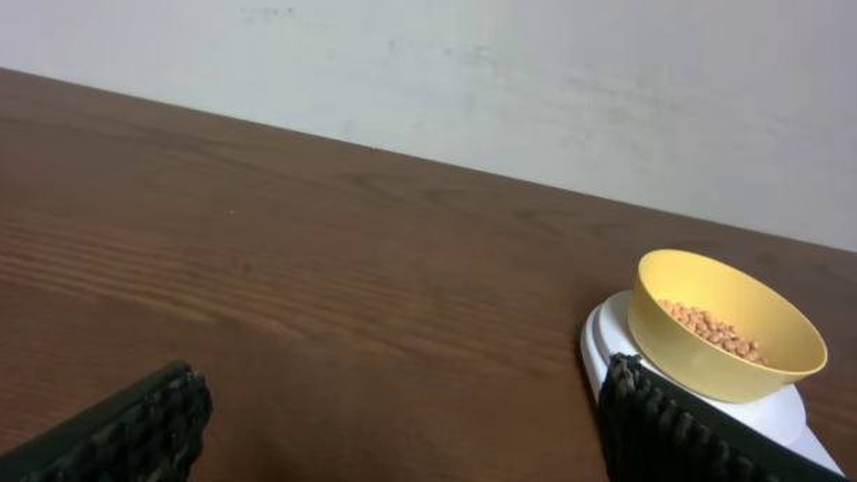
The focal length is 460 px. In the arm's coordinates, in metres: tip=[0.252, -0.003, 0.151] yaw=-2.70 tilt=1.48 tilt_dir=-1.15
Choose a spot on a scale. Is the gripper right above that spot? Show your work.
Scale: at (774, 416)
Spot straight below the gripper: below the image
Error right in the image ~ 0.270 m
Error up in the image ~ 0.124 m
Image right, in the arm's axes = (cos(yaw), sin(yaw)) = (cos(-2.70), sin(-2.70)) = (-0.904, -0.427)
Image up, in the arm's axes = (-sin(yaw), cos(yaw)) = (0.427, -0.904)
Move = error right * image right + error up * image up = 0.270 * (-0.904, -0.427) + 0.124 * (0.427, -0.904) = (-0.191, -0.227) m
Target = tip + move = (0.252, -0.003) + (-0.191, -0.227) = (0.061, -0.230) m
Distance to move = sqrt((-0.191)**2 + (-0.227)**2) = 0.297 m
Lined up (within 0.02 m)? 0.297 >= 0.02, so no
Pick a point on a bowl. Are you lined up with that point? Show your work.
Bowl: at (685, 277)
Spot straight below the gripper: below the image
Error right in the image ~ 0.242 m
Error up in the image ~ 0.221 m
Image right, in the arm's axes = (cos(yaw), sin(yaw)) = (cos(-2.70), sin(-2.70)) = (-0.904, -0.427)
Image up, in the arm's axes = (-sin(yaw), cos(yaw)) = (0.427, -0.904)
Move = error right * image right + error up * image up = 0.242 * (-0.904, -0.427) + 0.221 * (0.427, -0.904) = (-0.124, -0.303) m
Target = tip + move = (0.252, -0.003) + (-0.124, -0.303) = (0.128, -0.306) m
Distance to move = sqrt((-0.124)**2 + (-0.303)**2) = 0.327 m
Lined up (within 0.02 m)? 0.327 >= 0.02, so no
